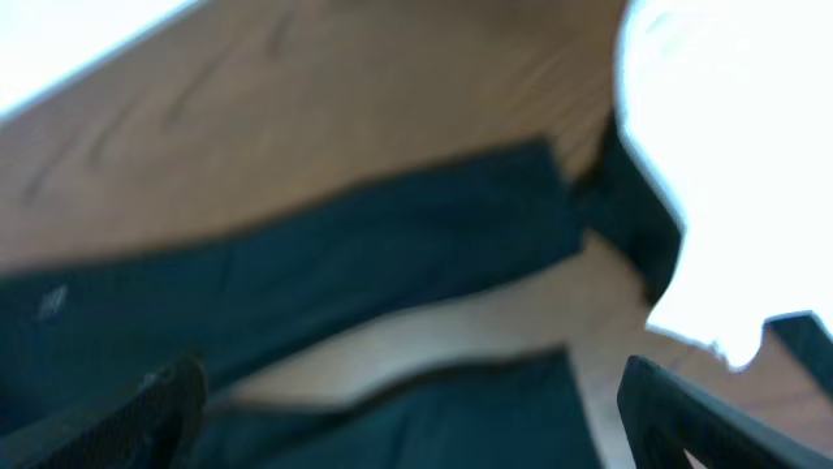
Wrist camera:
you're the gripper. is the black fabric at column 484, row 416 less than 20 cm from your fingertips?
no

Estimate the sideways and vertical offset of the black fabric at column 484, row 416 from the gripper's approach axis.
right 6.4 cm / down 24.1 cm

